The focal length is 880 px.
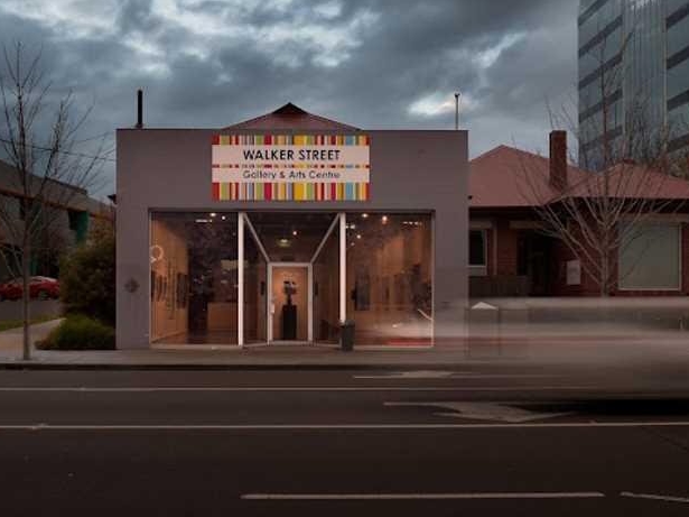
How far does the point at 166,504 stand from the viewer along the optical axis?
6.66 meters

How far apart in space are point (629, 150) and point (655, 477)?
20.0 metres

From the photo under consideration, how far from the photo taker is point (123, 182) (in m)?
20.7

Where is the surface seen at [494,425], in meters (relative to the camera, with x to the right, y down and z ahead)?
(1.76, 1.97, 10.46)

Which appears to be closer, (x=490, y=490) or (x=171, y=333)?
(x=490, y=490)

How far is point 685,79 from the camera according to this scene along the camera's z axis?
5626 centimetres

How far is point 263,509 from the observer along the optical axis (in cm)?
657

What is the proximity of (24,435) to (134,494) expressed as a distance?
9.93 feet

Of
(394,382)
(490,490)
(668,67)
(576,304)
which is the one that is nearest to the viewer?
(490,490)

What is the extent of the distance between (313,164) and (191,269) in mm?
4146

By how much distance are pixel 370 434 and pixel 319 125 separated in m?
18.2

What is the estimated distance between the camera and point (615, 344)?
1186 centimetres

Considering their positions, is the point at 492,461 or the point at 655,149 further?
the point at 655,149

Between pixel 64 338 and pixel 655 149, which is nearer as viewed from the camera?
pixel 64 338

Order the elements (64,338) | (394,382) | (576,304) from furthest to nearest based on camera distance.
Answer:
(64,338) > (394,382) > (576,304)

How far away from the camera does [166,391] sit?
13.7 m

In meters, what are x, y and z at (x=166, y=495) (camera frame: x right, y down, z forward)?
(-1.42, 1.88, 6.93)

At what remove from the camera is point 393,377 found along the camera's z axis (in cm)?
1616

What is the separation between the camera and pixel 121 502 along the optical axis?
6.66 metres

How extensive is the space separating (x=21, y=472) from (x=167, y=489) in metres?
1.47

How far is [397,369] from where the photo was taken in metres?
17.8

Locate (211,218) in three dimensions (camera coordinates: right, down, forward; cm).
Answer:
(-331, -100, 2159)

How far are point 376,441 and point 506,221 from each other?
20647 millimetres
